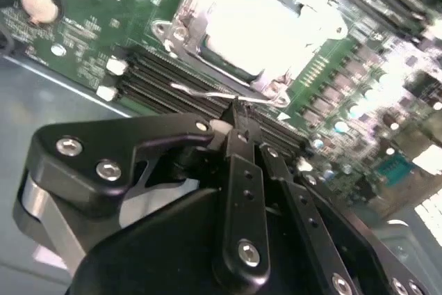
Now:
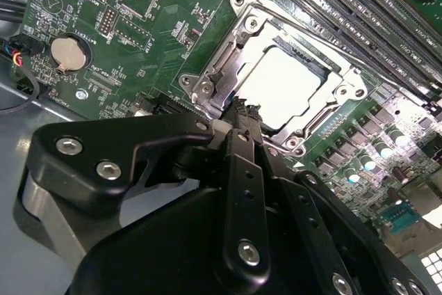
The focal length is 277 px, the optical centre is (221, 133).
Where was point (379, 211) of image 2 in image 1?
[373, 166]
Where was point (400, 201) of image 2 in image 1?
[392, 150]
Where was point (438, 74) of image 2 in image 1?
[419, 2]
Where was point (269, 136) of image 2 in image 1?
[249, 84]
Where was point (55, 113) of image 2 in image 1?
[34, 71]
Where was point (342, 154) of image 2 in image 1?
[327, 100]
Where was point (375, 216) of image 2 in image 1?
[369, 171]
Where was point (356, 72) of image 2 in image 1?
[333, 7]
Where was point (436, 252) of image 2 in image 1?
[430, 198]
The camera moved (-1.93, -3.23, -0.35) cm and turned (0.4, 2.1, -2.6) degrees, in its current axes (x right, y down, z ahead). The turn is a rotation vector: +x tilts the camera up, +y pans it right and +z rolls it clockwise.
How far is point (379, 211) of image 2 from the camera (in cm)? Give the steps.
In image 1: (373, 166)
Lens distortion: small
Corrected for the turn = (373, 166) rotated by (-0.4, -2.1, 2.6) degrees = (359, 174)
Disparity in y = 174 − 211 = -37 px
Pixels from centre = 174 − 133 = 41 px
Depth = (focal length × move down − pixels from centre × move ahead) ÷ disparity = (277 × (-3.23) − 41 × (-0.35)) ÷ (-37) = (-894.71 − (-14.35)) ÷ (-37) = -880.36 ÷ (-37) = 23.8 cm
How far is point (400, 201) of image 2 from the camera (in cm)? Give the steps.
In image 1: (392, 150)
Lens distortion: small
Corrected for the turn = (392, 150) rotated by (-0.4, -2.1, 2.6) degrees = (377, 159)
Disparity in y = 159 − 201 = -42 px
Pixels from centre = 159 − 133 = 26 px
Depth = (focal length × move down − pixels from centre × move ahead) ÷ disparity = (277 × (-3.23) − 26 × (-0.35)) ÷ (-42) = (-894.71 − (-9.1)) ÷ (-42) = -885.61 ÷ (-42) = 21.1 cm
